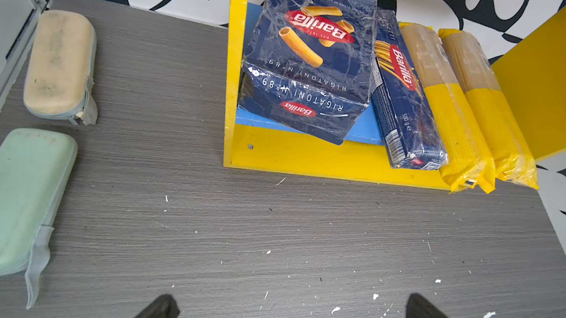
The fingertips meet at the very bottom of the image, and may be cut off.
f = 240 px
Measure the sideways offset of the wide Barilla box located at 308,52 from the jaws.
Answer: right: 3 cm
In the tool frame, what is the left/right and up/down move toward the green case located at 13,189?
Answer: left: 33 cm / down: 6 cm
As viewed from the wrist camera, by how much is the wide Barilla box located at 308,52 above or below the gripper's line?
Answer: up: 8 cm
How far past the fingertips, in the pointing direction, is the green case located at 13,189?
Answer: approx. 19 cm
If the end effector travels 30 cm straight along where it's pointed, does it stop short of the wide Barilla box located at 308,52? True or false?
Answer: false
